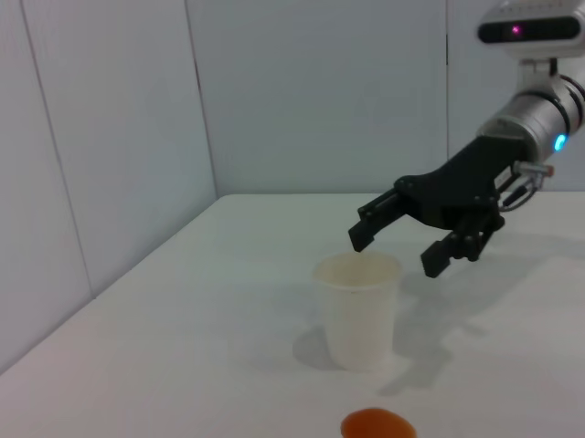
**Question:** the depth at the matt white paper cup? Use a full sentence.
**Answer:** The camera sees the matt white paper cup at a depth of 0.424 m.

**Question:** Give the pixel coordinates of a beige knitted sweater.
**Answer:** I can't find the beige knitted sweater in this picture.

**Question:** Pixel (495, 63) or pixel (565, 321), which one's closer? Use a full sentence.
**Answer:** Between pixel (495, 63) and pixel (565, 321), the nearer to the camera turns out to be pixel (565, 321).

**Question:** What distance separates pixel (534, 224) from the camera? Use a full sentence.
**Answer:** The depth of pixel (534, 224) is 0.729 m.

